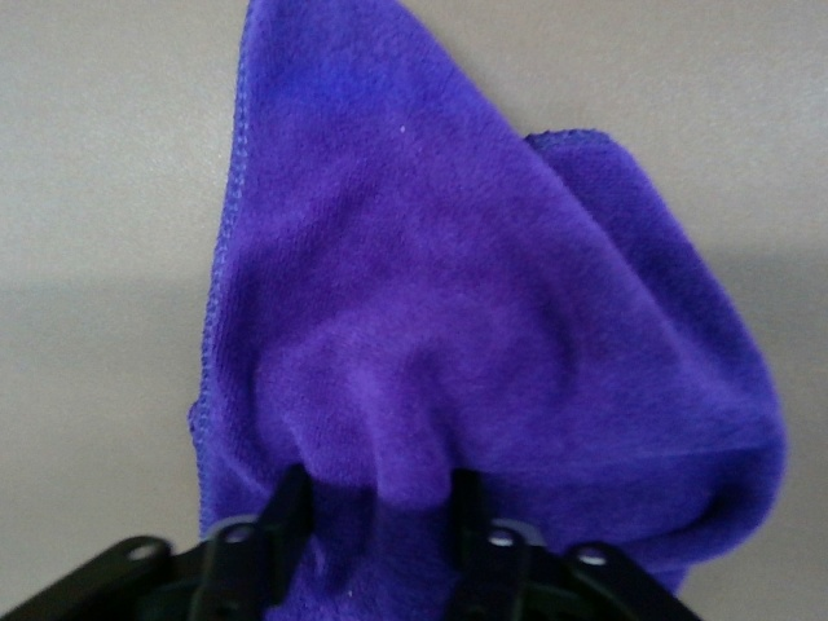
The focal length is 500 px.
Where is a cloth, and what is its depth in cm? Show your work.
Pixel: (453, 324)
Endpoints: (207, 310), (734, 310)
Size in the image = 734 - 207 = 527 px
Real size ≈ 14.3 cm
Distance = focal length * real size / size in the image = 500 * 14.3 / 527 = 13.6 cm
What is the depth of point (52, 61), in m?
0.15
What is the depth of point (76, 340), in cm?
16.8
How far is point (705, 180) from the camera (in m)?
0.14
